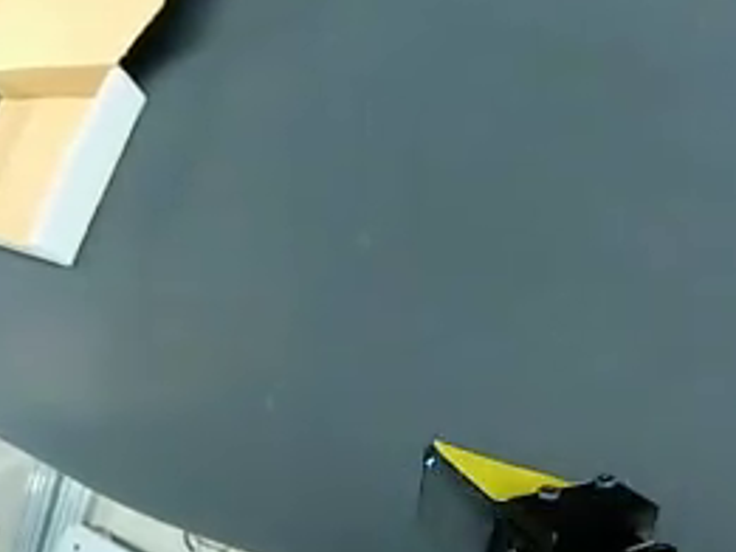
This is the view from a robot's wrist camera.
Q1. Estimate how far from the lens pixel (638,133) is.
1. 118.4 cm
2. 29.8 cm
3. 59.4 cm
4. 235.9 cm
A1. 2

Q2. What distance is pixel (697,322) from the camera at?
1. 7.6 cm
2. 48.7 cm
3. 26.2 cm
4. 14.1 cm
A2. 3

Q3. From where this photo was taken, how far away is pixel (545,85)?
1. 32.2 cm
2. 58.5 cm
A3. 1

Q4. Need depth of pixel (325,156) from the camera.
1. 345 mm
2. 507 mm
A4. 1

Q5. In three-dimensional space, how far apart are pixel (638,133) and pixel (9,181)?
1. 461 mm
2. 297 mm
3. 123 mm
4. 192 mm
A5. 1

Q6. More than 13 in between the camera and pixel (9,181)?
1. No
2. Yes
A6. 2

